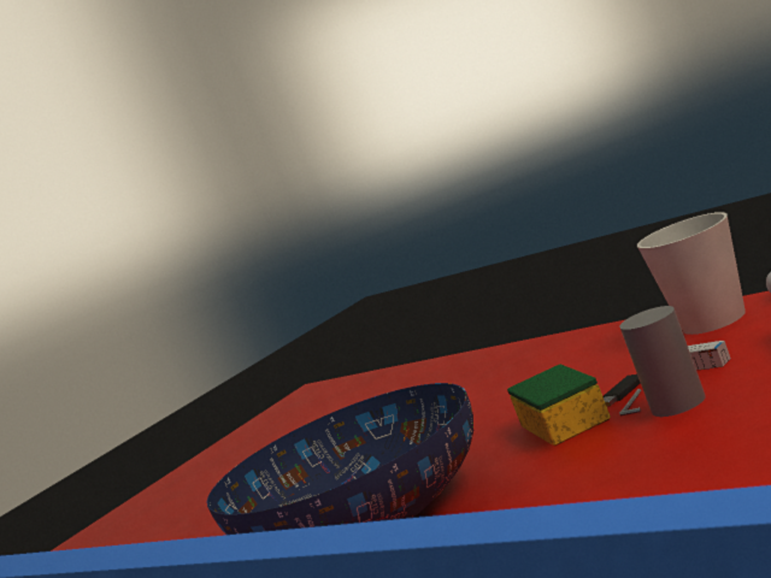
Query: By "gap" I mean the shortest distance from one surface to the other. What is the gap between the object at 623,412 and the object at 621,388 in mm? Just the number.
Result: 8
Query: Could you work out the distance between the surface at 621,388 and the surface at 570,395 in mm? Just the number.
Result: 77
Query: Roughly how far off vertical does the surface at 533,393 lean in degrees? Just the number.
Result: 89
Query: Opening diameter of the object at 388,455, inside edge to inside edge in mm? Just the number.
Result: 227
